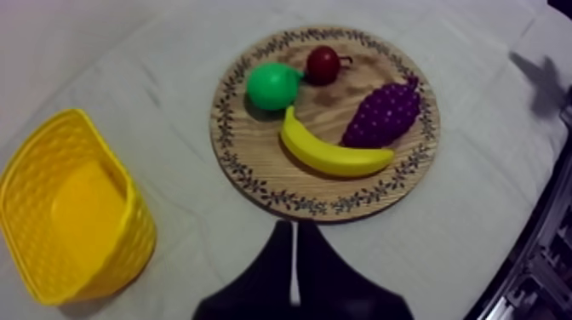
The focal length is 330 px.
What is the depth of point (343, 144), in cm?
43.8
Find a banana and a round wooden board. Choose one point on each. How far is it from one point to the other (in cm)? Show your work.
Banana: pixel (340, 161), depth ≈ 38.9 cm
Round wooden board: pixel (299, 193), depth ≈ 40.8 cm
Offset in the image plane ≈ 6.3 cm
Depth offset = 40.8 - 38.9 = 1.9 cm
Distance = sqrt(offset in the image plane^2 + depth offset^2) = sqrt(6.3^2 + 1.9^2) = 6.6 cm
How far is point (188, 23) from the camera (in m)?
0.564
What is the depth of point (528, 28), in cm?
52.1
